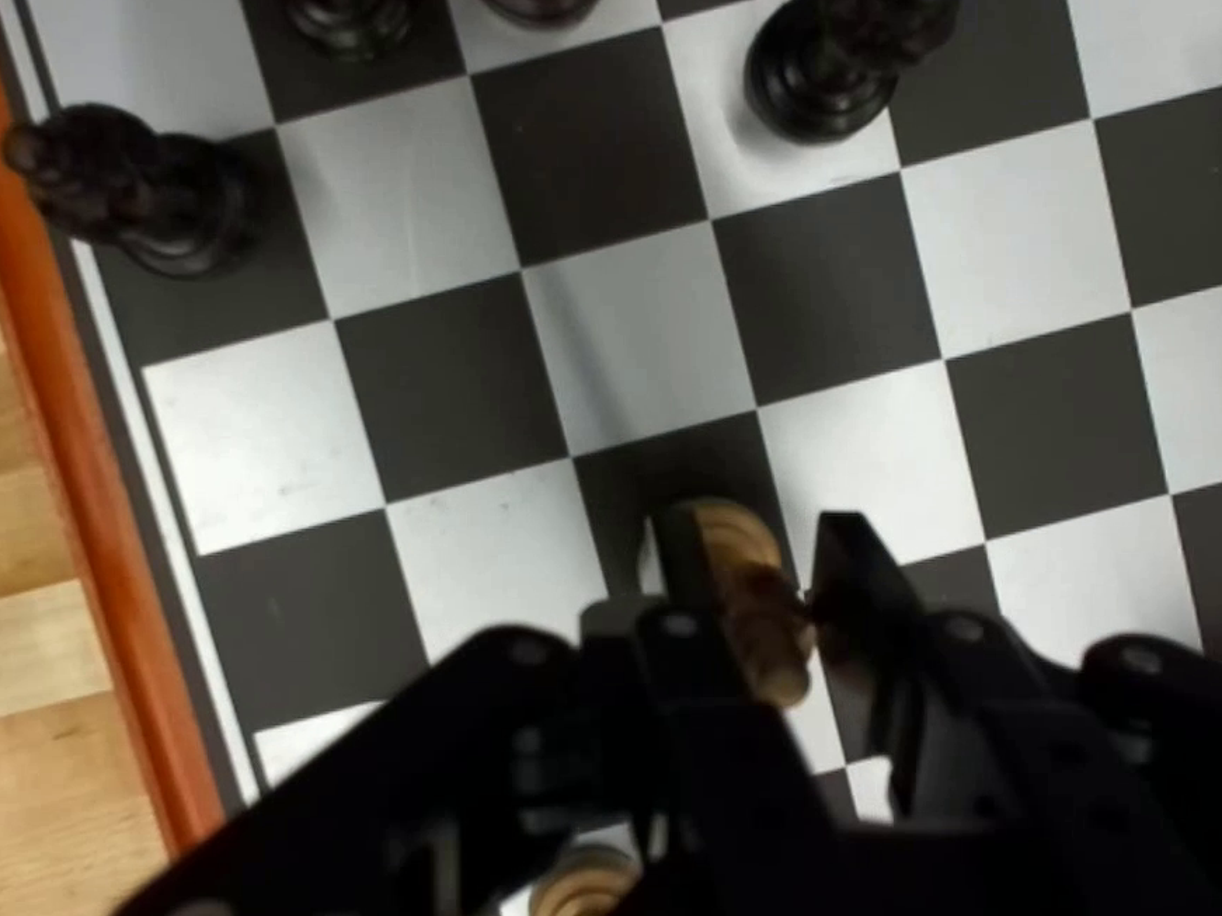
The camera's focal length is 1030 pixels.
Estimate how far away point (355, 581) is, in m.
0.22
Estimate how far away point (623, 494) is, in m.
0.22
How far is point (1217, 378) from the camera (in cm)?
21.4
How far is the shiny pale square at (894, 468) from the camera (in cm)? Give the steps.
Real size ≈ 4.0 cm
Edges: (780, 499), (964, 450)
Size in the image = √((964 - 780)² + (499 - 450)²) = 190 px
Distance = focal length × real size / size in the image = 1030 × 4.0 / 190 = 21.7 cm
